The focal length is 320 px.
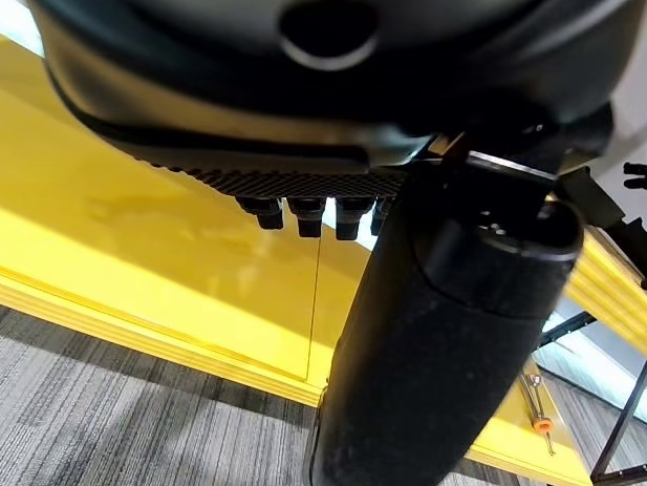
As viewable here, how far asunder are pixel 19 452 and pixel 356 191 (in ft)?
1.882

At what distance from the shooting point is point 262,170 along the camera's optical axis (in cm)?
6.8

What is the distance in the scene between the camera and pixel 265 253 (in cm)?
57.5

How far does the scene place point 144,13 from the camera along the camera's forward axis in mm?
44

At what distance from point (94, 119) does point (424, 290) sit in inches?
2.70

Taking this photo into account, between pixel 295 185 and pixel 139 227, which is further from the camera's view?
pixel 139 227

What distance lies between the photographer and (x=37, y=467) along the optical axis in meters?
0.400

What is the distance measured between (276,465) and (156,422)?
0.210 metres

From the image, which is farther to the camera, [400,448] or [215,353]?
[215,353]

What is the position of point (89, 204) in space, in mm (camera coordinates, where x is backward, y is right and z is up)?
(-454, -319, 52)

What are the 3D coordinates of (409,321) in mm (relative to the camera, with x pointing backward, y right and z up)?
(-65, 18, -16)

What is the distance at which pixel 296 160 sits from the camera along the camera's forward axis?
0.061m

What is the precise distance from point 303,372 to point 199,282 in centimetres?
20.4

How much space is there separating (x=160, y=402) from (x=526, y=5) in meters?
0.618

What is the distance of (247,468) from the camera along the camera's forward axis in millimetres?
517

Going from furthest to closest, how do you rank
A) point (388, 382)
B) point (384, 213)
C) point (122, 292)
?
point (122, 292) → point (384, 213) → point (388, 382)

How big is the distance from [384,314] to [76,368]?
1.926 ft

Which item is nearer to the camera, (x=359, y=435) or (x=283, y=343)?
(x=359, y=435)

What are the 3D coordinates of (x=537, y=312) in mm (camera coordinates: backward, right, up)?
(-59, 41, -13)

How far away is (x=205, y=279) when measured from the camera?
47.9 cm

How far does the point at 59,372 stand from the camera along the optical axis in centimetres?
47.0

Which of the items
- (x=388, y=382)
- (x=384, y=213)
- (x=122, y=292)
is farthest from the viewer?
(x=122, y=292)

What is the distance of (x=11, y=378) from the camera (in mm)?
438
